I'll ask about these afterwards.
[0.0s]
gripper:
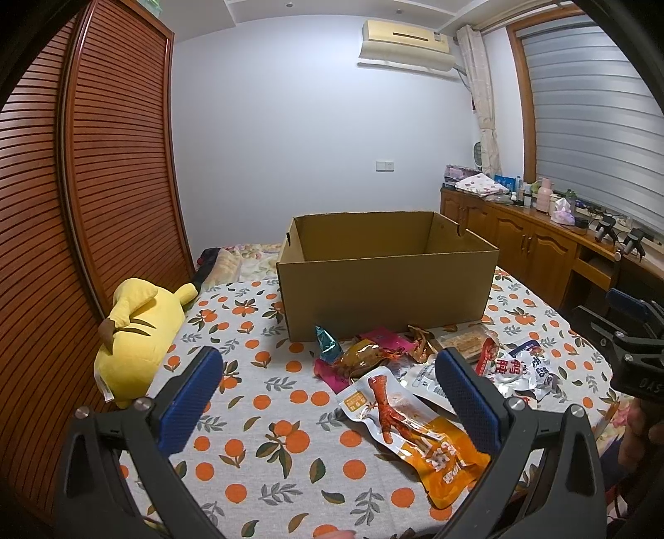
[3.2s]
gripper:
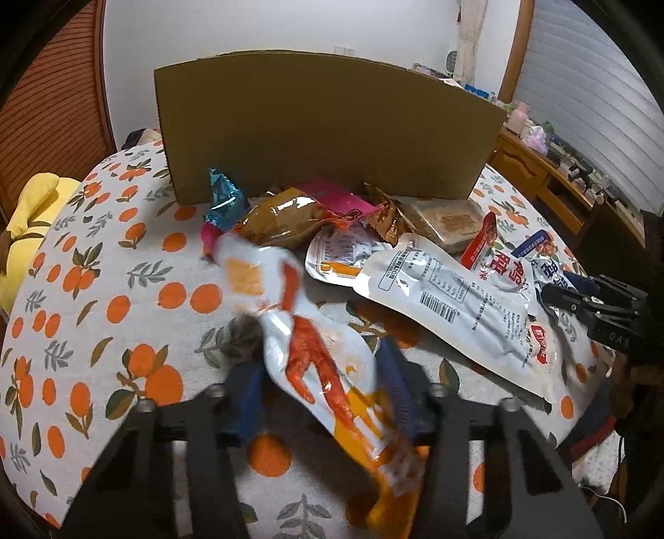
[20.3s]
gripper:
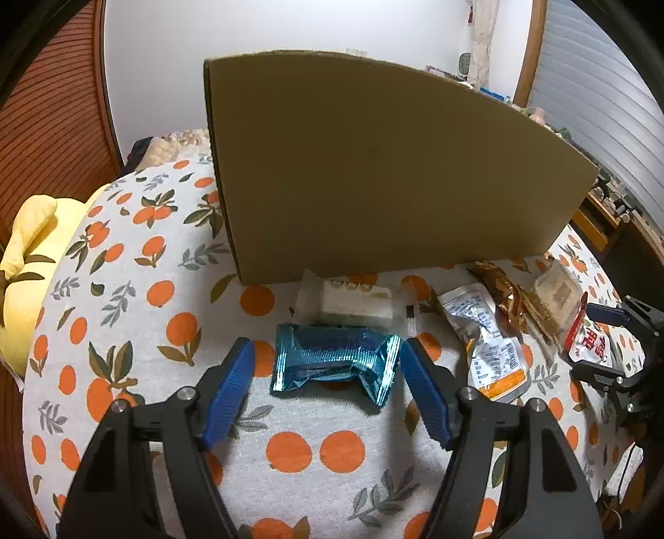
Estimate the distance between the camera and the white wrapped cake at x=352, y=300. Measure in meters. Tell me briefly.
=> About 0.132 metres from the camera.
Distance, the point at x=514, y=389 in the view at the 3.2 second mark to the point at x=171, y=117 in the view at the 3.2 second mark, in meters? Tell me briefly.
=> Approximately 0.295 metres.
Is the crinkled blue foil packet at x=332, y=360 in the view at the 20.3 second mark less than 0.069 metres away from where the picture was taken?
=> no
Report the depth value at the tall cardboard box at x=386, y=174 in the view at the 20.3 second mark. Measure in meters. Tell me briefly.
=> That's 0.104 metres.
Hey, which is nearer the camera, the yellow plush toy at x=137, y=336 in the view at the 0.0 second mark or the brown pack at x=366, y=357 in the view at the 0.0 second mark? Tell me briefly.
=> The brown pack, it seems.
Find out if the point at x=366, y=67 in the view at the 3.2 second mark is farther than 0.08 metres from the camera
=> yes
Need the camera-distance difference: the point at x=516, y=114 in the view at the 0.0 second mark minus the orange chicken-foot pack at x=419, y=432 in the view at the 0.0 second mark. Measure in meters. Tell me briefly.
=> It's 1.141 metres deeper.
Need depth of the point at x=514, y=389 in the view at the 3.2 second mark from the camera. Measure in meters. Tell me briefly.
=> Approximately 0.121 metres.
